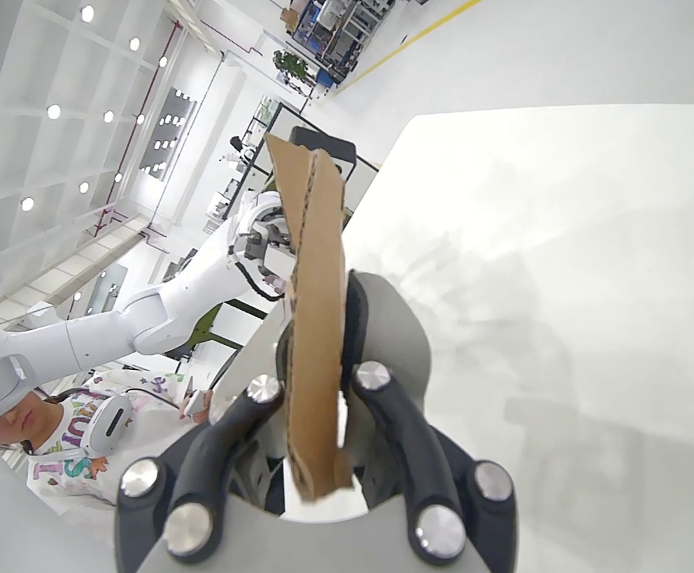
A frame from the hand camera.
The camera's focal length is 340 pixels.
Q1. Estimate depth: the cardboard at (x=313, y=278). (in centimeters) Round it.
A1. 9 centimeters

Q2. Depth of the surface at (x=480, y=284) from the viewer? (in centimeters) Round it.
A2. 33 centimeters

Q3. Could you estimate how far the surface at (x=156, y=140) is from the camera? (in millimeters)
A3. 5888 millimeters

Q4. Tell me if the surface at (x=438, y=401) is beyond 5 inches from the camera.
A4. yes

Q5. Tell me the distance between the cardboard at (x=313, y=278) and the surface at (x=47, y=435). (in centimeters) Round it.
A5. 103 centimeters

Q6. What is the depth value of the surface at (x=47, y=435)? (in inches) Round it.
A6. 29 inches

